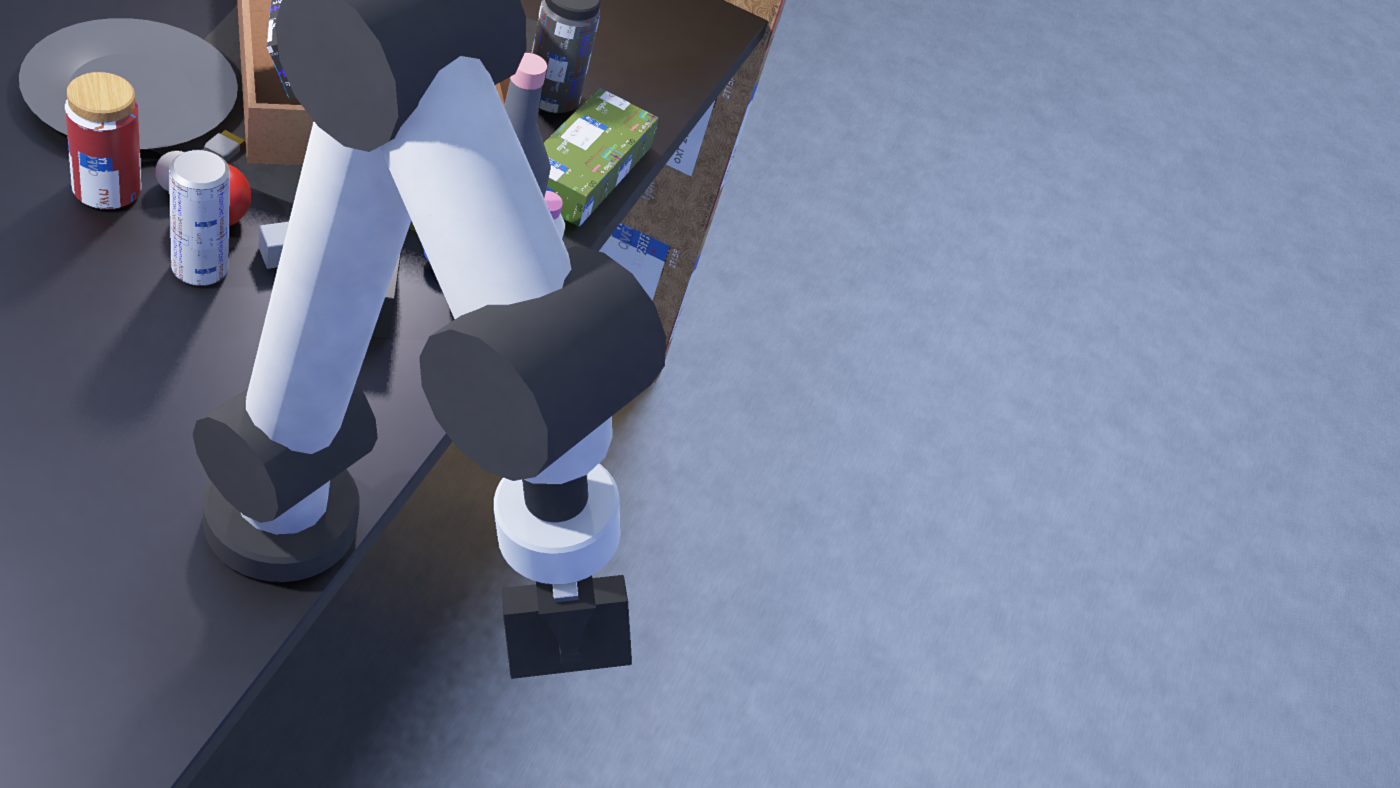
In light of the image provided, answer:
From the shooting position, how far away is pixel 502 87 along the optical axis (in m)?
1.765

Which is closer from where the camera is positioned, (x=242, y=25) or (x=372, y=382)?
(x=372, y=382)

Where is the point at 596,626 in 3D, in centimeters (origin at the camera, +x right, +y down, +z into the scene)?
(-7.5, 16.9, 109.4)

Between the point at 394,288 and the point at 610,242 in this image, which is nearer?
the point at 394,288

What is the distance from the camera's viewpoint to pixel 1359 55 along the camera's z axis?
153.27 inches

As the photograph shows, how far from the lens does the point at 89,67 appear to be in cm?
162.5

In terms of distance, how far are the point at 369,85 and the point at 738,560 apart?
1.580m

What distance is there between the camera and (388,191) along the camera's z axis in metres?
0.942

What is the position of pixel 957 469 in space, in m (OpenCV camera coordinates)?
(0.442, 0.130, 2.581)

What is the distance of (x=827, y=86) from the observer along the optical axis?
3.228 m

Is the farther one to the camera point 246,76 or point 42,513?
point 246,76

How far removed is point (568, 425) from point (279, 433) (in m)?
0.406

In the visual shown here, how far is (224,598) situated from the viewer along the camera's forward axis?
49.30 inches

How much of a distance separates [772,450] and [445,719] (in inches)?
29.30

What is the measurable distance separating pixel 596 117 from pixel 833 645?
3.125 feet

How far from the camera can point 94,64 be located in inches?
64.16

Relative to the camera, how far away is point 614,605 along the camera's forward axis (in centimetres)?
108.7
